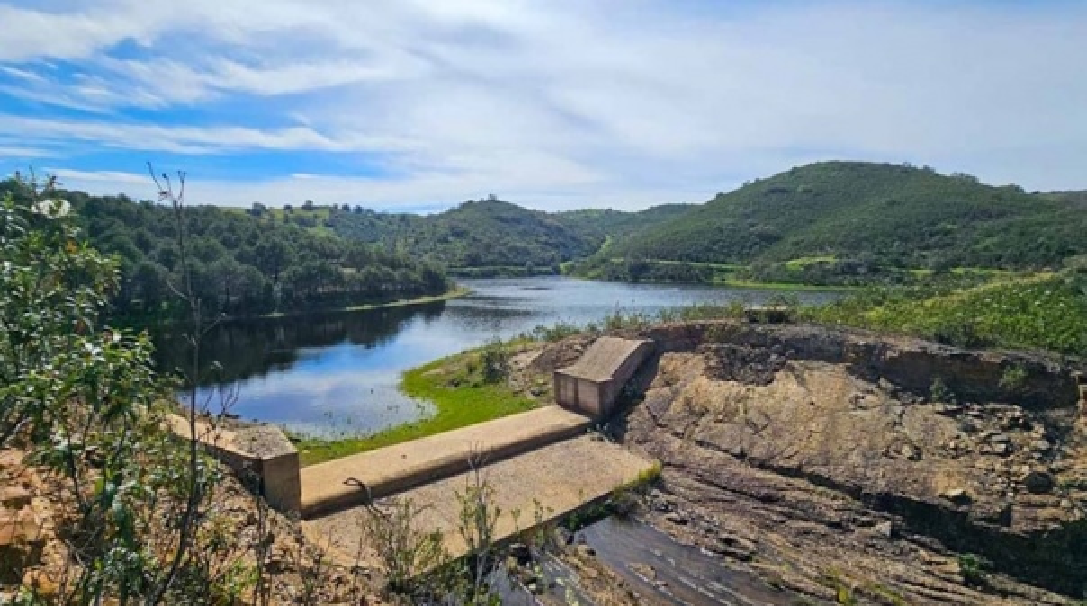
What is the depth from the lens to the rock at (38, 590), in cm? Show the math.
Edge pixels: (21, 588), (59, 587)
Actual span across the view: about 33.2 cm
Apparent span = sqrt((59 - 21)^2 + (588 - 587)^2) = 38 px
Focal length: about 670 px
Distance from the camera = focal length * actual span / apparent span = 670 * 33.2 / 38 = 585.4 cm
